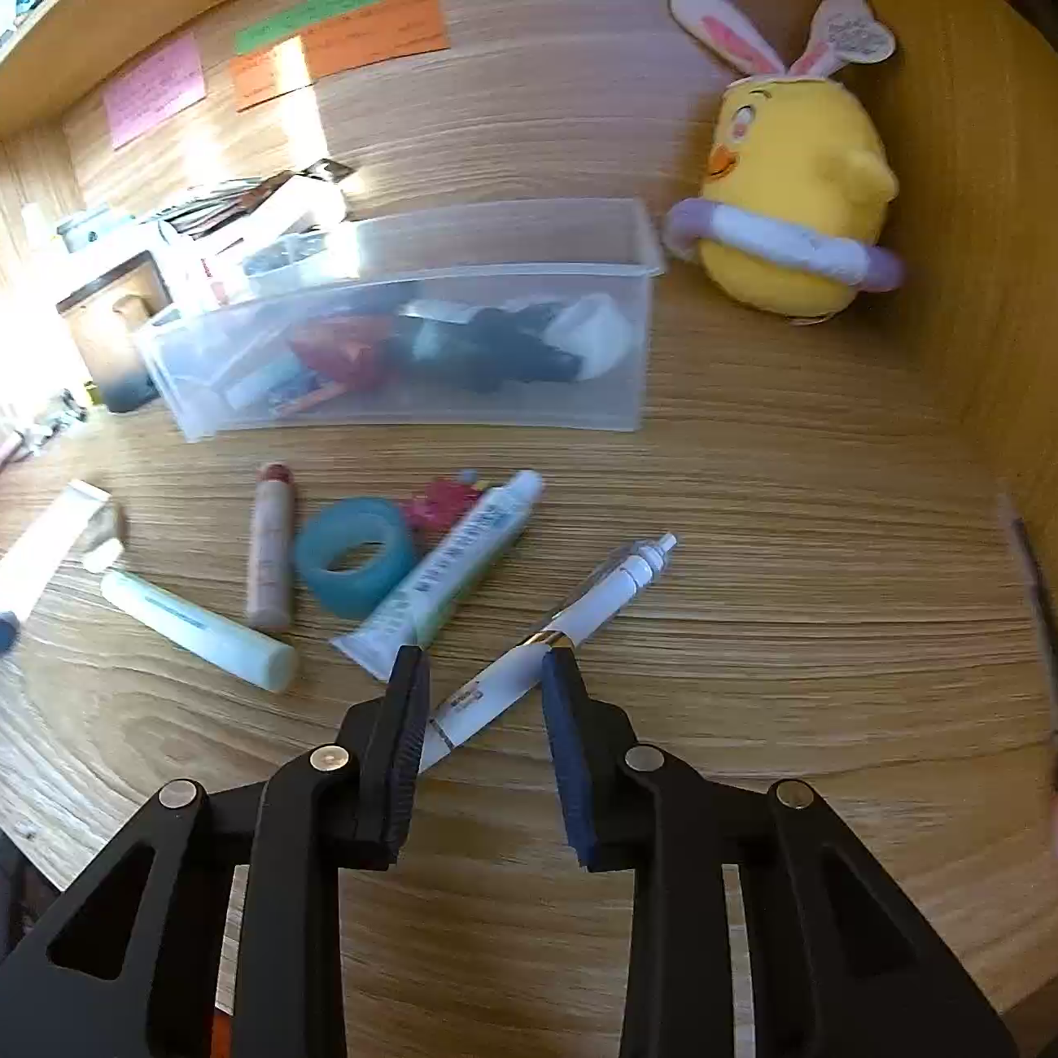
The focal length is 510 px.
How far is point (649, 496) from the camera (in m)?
0.177
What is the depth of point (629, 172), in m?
0.320
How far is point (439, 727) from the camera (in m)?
0.118
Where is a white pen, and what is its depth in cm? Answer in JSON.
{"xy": [487, 696], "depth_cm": 12.2}
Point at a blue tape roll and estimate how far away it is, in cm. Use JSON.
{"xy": [351, 592], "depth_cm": 15.1}
